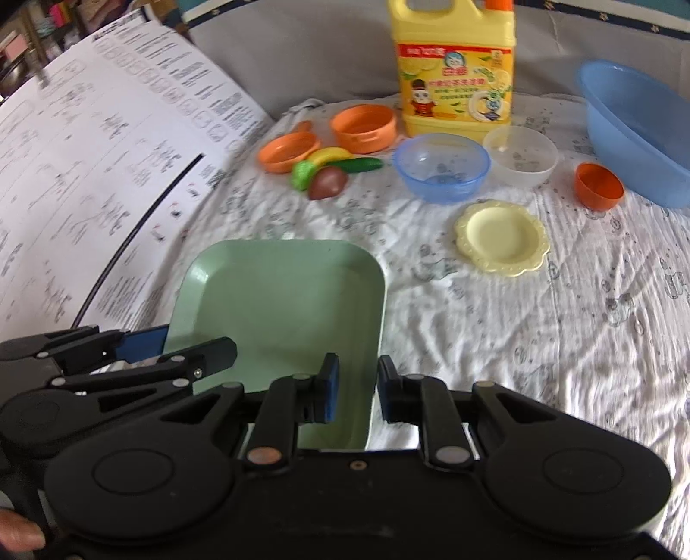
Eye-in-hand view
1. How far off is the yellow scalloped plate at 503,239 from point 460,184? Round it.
approx 3 in
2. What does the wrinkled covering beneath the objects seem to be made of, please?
Printed fabric
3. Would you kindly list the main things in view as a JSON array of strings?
["green tray", "yellow scalloped plate", "blue basin", "clear blue bowl", "clear colourless bowl", "small orange cup", "two orange toy pots", "toy fruit and vegetables", "yellow jug with a label", "printed paper sheet", "patterned cloth", "black gripper"]
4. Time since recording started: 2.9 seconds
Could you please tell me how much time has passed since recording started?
2.9 seconds have passed since recording started.
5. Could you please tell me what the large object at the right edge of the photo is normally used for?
It is normally used for holding water, such as for washing things.
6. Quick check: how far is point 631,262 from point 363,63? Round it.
Estimated: 20 in.
